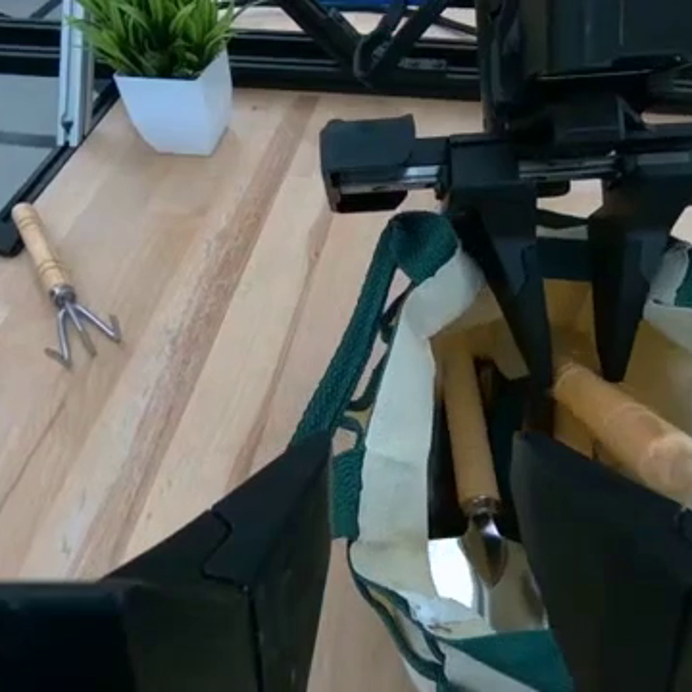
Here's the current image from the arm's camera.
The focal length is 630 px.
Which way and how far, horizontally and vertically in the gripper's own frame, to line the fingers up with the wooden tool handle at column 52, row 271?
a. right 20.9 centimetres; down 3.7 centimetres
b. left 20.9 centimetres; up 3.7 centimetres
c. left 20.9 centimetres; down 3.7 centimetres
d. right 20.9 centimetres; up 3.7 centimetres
c
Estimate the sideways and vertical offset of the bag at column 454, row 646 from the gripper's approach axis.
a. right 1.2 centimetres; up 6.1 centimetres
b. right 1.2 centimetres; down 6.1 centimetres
b
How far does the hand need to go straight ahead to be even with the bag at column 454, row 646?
1.7 centimetres
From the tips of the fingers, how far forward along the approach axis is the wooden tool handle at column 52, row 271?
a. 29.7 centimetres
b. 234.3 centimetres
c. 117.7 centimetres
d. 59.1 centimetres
a
